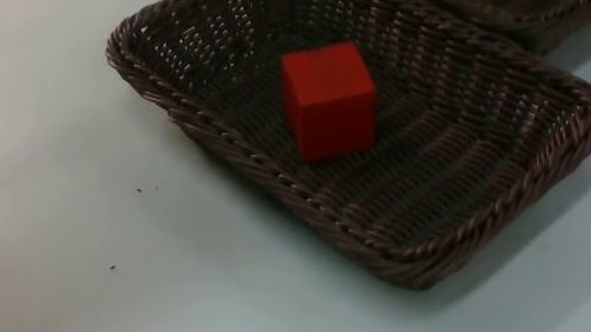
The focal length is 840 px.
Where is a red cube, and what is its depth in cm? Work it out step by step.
Position in the image: (328, 101)
Endpoints: (320, 47), (342, 155)
Span in the image = sqrt((342 - 320)^2 + (155 - 47)^2) = 110 px
Physical span: about 7.0 cm
Depth = focal length * physical span / span in the image = 840 * 7.0 / 110 = 53.5 cm
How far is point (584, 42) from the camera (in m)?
0.644
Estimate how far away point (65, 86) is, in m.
0.623
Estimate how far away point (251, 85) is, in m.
0.600
